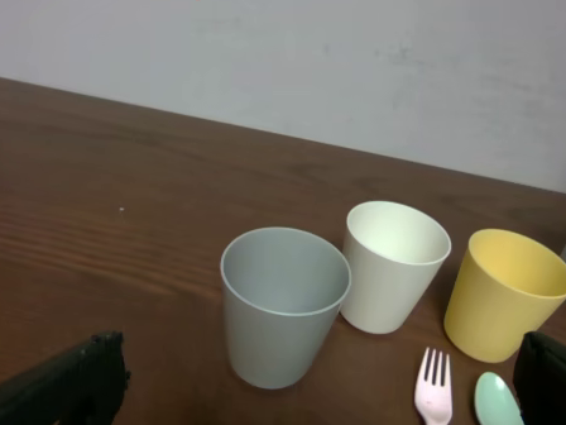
pointing line of jaws within 4 cm of the cup at <284, 270>
Answer in JSON. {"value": false}
Forward distance along the gripper's axis, fingertips to the cup at <284, 270>? I need it in cm. Answer in JSON. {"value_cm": 16.9}
